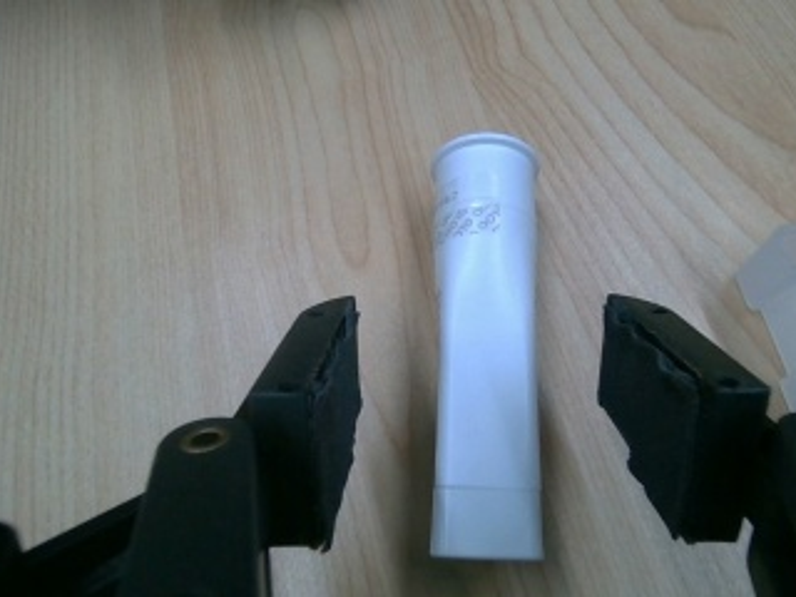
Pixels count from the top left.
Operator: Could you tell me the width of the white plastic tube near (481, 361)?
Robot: 0.7 inches
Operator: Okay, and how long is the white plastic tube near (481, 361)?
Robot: 3.5 inches
